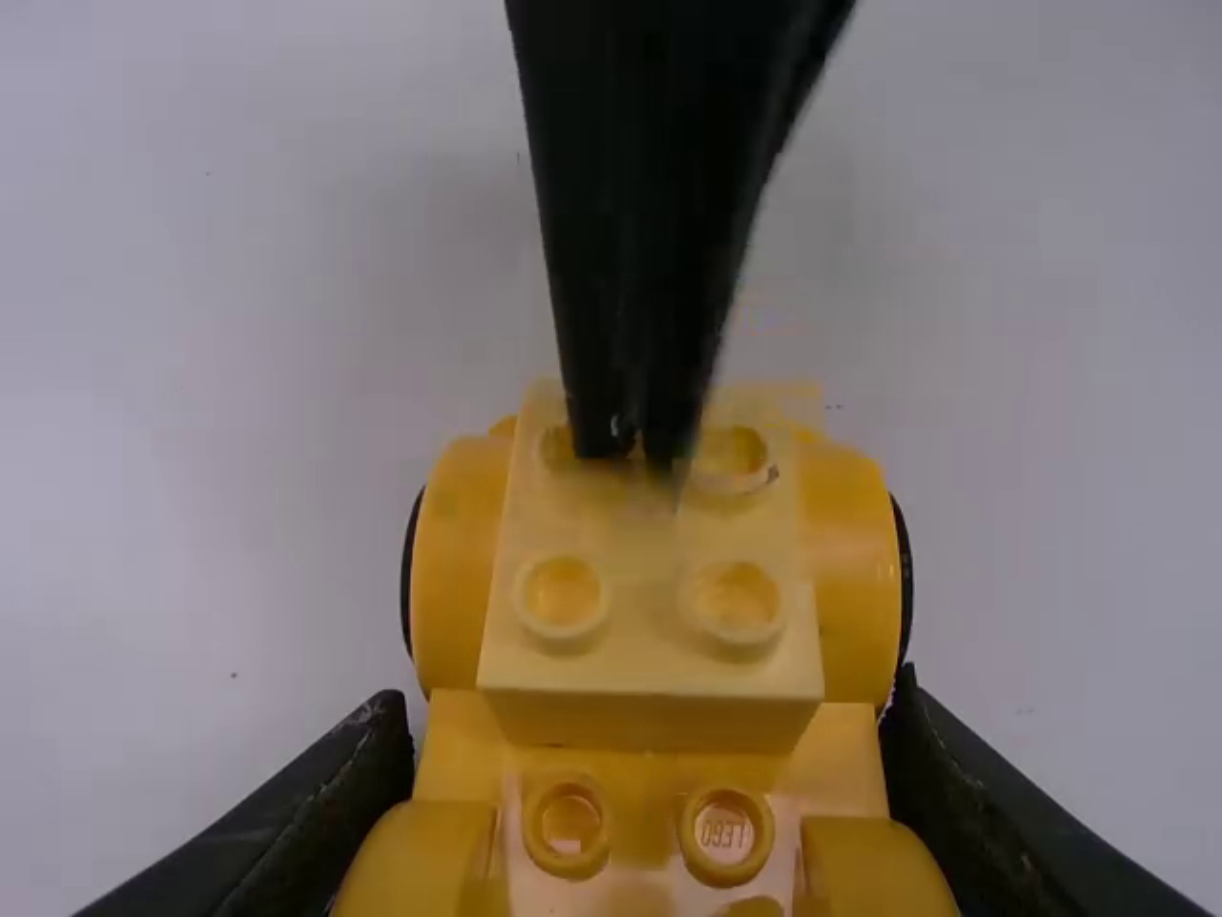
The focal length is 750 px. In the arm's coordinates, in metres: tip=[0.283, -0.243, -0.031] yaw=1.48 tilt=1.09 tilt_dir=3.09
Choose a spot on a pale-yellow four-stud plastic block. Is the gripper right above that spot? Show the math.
Pale-yellow four-stud plastic block: pixel (650, 658)
Spot straight below the gripper: (631, 736)
Gap right in the picture ≈ 0.004 m
Gap up in the picture ≈ -0.002 m
Picture right, in the arm's axes = (cos(yaw), sin(yaw)) = (cos(1.48), sin(1.48)) = (0.091, 0.996)
Picture up, in the arm's axes = (-sin(yaw), cos(yaw)) = (-0.996, 0.091)
Move = gap right × picture right + gap up × picture up = 0.004 × (0.091, 0.996) + (-0.002) × (-0.996, 0.091) = (0.002, 0.004) m
Goal = tip + move = (0.283, -0.243) + (0.002, 0.004) = (0.285, -0.239) m
Length of the move = √(0.002² + 0.004²) = 0.004 m
Lined up (within 0.02 m)? 0.004 < 0.02, so yes
